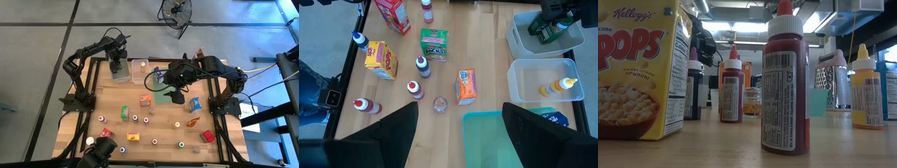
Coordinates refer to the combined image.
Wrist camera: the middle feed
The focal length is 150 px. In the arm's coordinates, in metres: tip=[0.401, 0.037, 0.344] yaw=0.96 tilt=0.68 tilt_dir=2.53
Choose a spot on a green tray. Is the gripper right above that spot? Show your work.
Green tray: at (500, 139)
Going straight down, the gripper lands at: (451, 127)
Gap right in the image ~ 0.142 m
Gap up in the image ~ -0.034 m
Image right, in the arm's axes = (cos(yaw), sin(yaw)) = (cos(0.96), sin(0.96)) = (0.574, 0.819)
Image up, in the arm's axes = (-sin(yaw), cos(yaw)) = (-0.819, 0.574)
Move = gap right * image right + gap up * image up = 0.142 * (0.574, 0.819) + (-0.034) * (-0.819, 0.574) = (0.109, 0.097) m
Goal = tip + move = (0.401, 0.037) + (0.109, 0.097) = (0.510, 0.134) m
Length of the move = sqrt(0.109**2 + 0.097**2) = 0.146 m
Lined up (within 0.02 m)? 0.146 >= 0.02, so no
